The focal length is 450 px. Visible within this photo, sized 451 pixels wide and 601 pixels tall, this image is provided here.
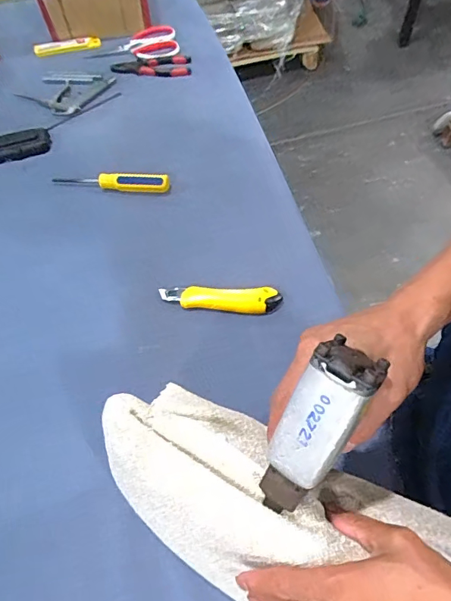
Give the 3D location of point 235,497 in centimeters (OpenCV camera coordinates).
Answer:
(0.7, 14.7, 32.9)

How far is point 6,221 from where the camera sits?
0.719 meters

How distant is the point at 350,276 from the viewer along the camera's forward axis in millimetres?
1491

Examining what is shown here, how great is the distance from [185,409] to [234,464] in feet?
0.200

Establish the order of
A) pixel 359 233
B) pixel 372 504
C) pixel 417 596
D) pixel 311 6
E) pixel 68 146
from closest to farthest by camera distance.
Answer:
pixel 417 596
pixel 372 504
pixel 68 146
pixel 359 233
pixel 311 6

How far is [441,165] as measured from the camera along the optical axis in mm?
1635

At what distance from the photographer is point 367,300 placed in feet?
4.820

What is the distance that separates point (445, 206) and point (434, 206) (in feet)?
0.115

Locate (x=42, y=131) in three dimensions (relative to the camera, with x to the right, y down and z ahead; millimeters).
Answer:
(-331, -304, 810)

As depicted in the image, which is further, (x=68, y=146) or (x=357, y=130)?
(x=357, y=130)

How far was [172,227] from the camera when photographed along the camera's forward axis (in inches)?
28.53

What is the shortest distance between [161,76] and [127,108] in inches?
4.21

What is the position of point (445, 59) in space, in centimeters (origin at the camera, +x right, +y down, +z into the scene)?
(100.0, -109.1, 206.7)

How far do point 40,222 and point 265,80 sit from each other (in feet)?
5.041

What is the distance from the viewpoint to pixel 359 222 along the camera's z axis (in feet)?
5.249

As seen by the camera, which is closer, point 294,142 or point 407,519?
point 407,519

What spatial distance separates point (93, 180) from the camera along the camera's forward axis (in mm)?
745

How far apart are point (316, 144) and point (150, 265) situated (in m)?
1.360

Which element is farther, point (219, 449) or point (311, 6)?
point (311, 6)

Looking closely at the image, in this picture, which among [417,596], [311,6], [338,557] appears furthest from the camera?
[311,6]

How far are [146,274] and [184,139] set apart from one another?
282 mm

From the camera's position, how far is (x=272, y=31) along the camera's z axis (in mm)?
1809

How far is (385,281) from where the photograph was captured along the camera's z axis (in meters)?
1.481
